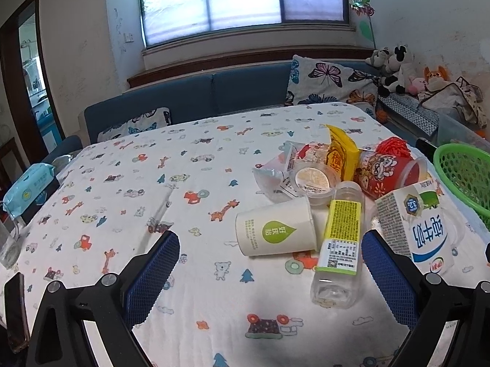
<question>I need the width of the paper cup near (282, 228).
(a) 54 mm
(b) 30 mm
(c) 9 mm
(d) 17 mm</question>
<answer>a</answer>
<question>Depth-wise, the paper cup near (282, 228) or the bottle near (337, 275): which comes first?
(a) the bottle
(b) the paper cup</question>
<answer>a</answer>
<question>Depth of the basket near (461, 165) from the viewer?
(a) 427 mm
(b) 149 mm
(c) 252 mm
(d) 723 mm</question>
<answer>a</answer>
